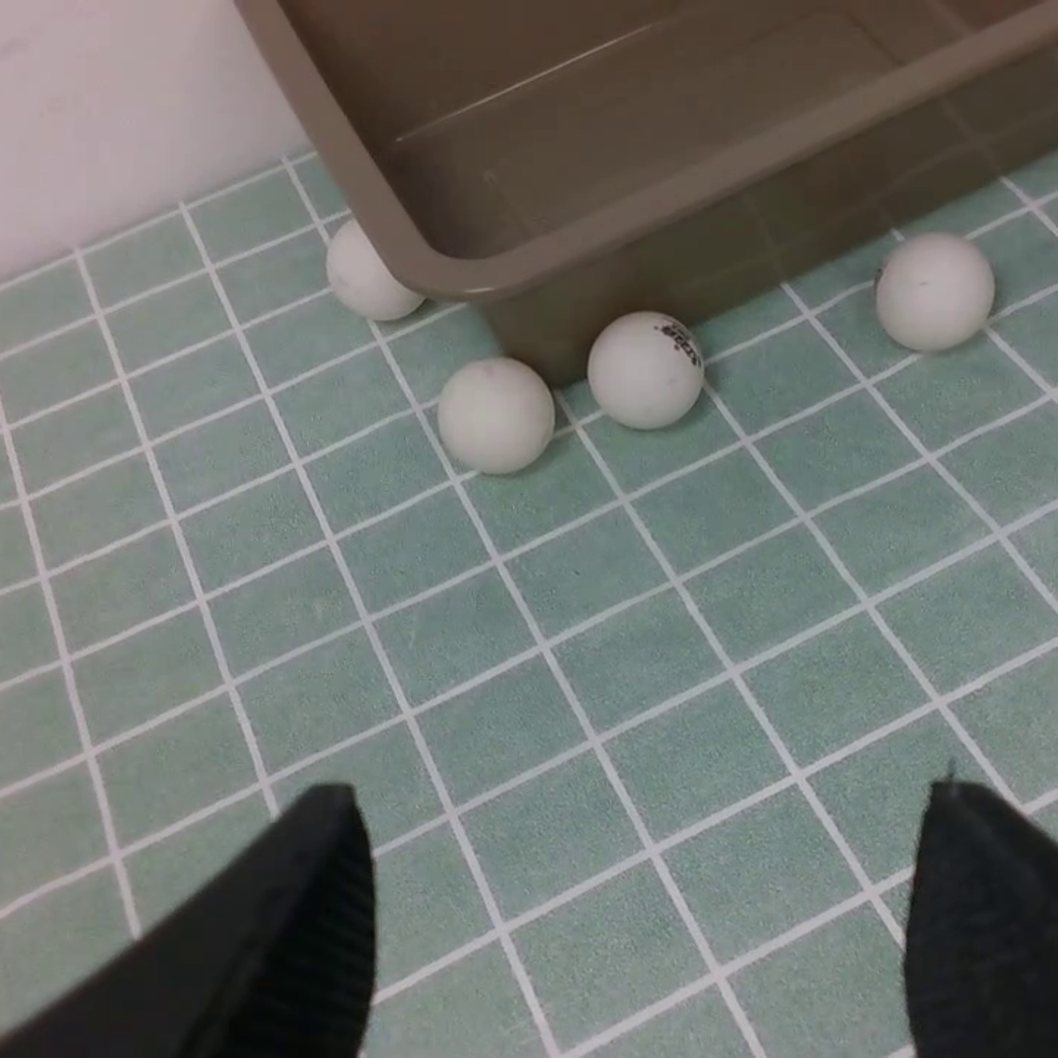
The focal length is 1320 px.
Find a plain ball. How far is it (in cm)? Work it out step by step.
Position in the image: (933, 276)
Edge pixels: (876, 293), (994, 293)
Size in the image = 994 - 876 = 118 px
True size ≈ 3.9 cm
Distance from the camera = focal length * true size / size in the image = 1320 * 3.9 / 118 = 43.6 cm
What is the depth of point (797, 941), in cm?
35.4
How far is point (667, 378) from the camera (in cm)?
42.5
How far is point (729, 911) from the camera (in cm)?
36.2
